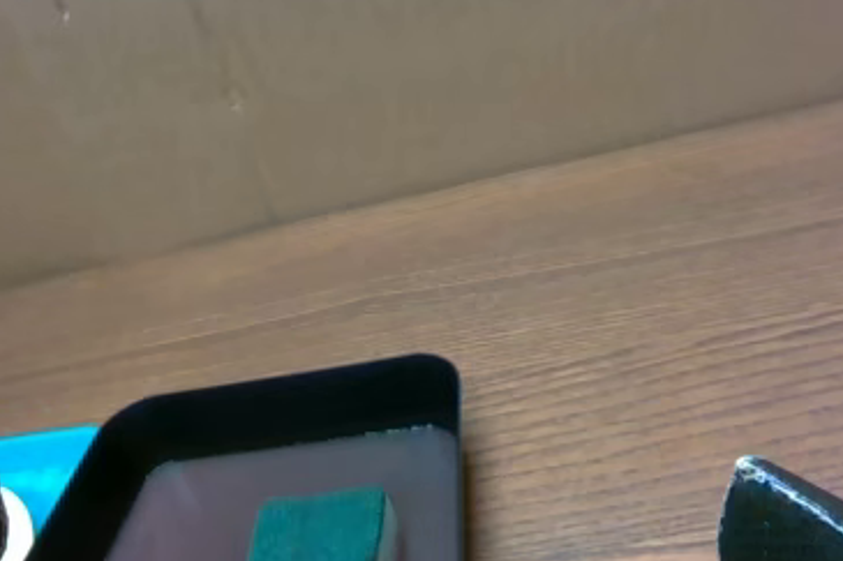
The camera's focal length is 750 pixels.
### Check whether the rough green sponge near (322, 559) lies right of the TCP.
nope

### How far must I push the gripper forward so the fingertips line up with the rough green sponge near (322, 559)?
Moving straight along its axis, the tool tip reaches the level of the rough green sponge near (322, 559) after 0.131 m.

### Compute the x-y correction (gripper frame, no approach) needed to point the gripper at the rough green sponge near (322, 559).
To center the rough green sponge near (322, 559) on the tool axis, the gripper moves 0.014 m to the left and 0.162 m down.

